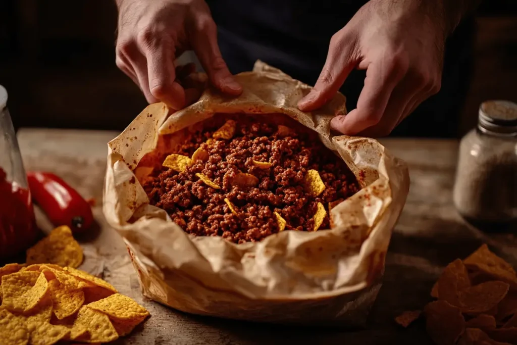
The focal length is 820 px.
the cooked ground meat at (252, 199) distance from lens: 746 mm
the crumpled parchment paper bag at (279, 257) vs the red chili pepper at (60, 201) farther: The red chili pepper
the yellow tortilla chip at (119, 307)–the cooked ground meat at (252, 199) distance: 155 mm
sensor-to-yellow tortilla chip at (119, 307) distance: 747 mm
